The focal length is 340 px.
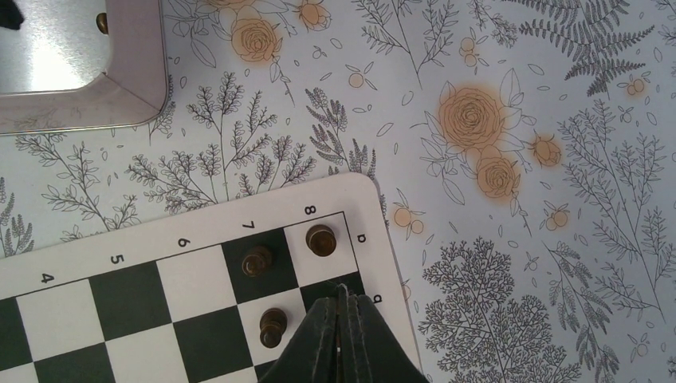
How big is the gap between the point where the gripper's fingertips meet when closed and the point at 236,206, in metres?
0.12

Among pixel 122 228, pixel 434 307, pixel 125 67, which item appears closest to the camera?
pixel 125 67

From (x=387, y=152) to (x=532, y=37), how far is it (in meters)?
0.13

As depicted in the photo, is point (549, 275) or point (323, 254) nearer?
point (323, 254)

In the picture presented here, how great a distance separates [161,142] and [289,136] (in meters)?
0.07

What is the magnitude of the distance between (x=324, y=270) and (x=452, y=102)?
133mm

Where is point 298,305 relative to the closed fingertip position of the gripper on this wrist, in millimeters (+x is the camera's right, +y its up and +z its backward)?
(-26, -31, -107)

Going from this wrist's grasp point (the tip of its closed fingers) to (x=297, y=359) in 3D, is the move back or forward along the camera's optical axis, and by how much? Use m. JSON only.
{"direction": "back", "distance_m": 0.035}

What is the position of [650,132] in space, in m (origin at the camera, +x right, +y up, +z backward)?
(0.215, 0.043, -0.234)

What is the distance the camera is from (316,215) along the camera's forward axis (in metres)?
0.20

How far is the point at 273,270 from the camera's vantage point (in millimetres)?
201

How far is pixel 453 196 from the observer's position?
216 mm

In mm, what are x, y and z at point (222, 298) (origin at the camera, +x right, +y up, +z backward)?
(-68, -60, -197)

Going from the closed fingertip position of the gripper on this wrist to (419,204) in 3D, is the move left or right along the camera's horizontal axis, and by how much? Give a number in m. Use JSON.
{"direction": "right", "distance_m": 0.048}

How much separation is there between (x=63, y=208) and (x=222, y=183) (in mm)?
88

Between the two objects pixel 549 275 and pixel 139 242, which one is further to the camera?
pixel 549 275

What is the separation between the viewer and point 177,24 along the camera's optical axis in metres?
0.20

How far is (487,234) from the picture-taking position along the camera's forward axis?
0.22 m

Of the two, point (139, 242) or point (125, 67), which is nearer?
point (125, 67)

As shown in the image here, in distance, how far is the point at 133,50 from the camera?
6.23 inches

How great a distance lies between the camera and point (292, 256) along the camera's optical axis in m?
0.20

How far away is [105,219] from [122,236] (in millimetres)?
14

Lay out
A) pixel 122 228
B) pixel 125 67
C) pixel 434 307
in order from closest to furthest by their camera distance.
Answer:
pixel 125 67 → pixel 122 228 → pixel 434 307

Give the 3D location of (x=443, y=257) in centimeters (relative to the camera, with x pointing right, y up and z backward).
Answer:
(6.5, -3.9, -21.5)

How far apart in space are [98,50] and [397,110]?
177 millimetres

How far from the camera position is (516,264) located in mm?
220

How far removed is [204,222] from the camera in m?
0.20
